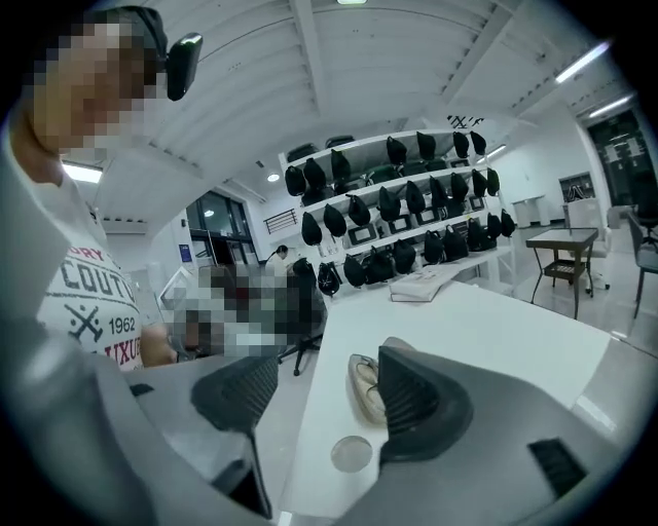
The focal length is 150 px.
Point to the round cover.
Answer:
[352, 452]

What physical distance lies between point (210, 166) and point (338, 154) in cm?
187.2

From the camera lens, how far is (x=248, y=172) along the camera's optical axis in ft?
14.644

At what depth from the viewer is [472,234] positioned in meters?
0.995

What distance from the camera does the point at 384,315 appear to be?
1.747 feet

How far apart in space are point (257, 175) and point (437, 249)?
19.752 ft

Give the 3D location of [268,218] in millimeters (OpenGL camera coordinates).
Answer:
(-2656, 2244, -6455)

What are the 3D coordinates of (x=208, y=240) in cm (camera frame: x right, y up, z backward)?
(-360.6, 83.9, -393.5)

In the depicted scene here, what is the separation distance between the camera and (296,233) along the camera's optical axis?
636.6 centimetres

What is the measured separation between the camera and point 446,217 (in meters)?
1.188

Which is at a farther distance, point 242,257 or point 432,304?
point 242,257

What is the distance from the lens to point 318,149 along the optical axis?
1.200 m

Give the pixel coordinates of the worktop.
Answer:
(483, 338)

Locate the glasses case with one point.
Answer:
(367,388)

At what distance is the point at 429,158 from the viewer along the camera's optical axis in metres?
1.016

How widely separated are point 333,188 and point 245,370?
4.843ft

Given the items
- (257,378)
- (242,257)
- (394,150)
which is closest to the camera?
(257,378)

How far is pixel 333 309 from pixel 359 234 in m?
0.756

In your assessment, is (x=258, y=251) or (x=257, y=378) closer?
(x=257, y=378)

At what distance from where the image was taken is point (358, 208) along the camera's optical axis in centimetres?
105.0
